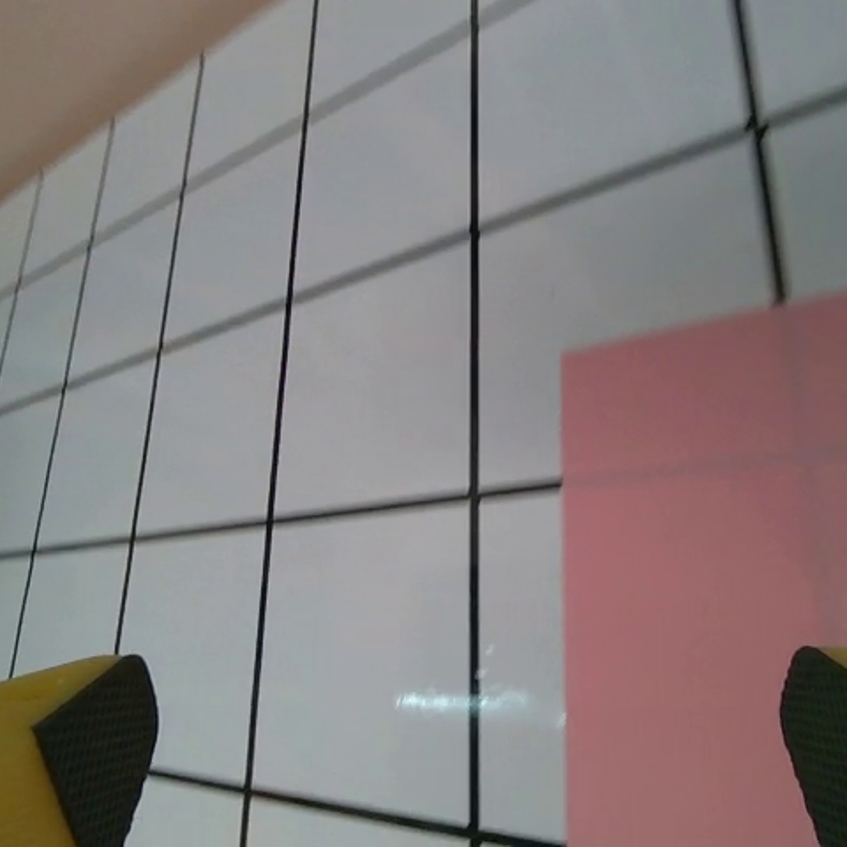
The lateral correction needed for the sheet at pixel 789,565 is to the right.
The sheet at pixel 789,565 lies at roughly 17.2 cm from the camera.
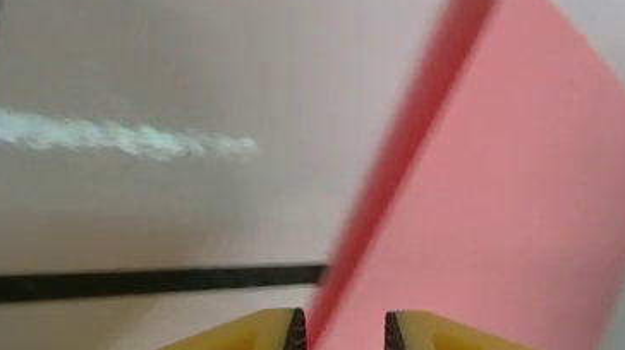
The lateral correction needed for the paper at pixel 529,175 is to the right.
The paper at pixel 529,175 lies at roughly 16.2 cm from the camera.
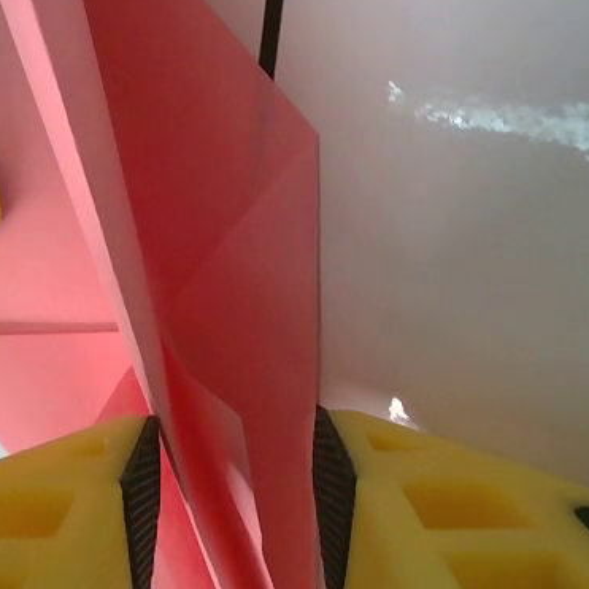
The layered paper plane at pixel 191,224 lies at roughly 11.7 cm from the camera.
